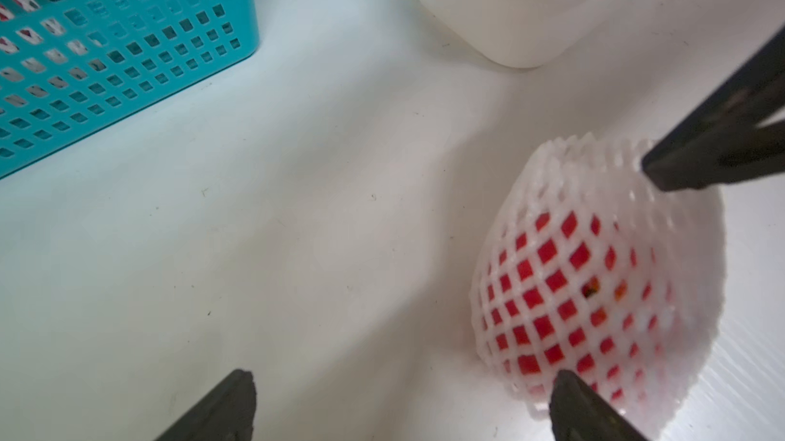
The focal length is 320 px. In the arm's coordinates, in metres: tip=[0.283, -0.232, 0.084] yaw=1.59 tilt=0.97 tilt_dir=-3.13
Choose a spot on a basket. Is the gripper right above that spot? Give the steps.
Basket: pixel (95, 18)
Going straight down, the gripper lands at: (402, 388)
Error right in the picture ≈ -0.156 m
Error up in the picture ≈ 0.155 m
Picture right, in the arm's axes = (cos(yaw), sin(yaw)) = (cos(1.59), sin(1.59)) = (-0.019, 1.000)
Picture up, in the arm's axes = (-sin(yaw), cos(yaw)) = (-1.000, -0.019)
Move = error right × picture right + error up × picture up = -0.156 × (-0.019, 1.000) + 0.155 × (-1.000, -0.019) = (-0.152, -0.159) m
Goal = tip + move = (0.283, -0.232) + (-0.152, -0.159) = (0.131, -0.391) m
Length of the move = √((-0.152)² + (-0.159)²) = 0.220 m
Lined up (within 0.02 m)? 0.220 ≥ 0.02, so no
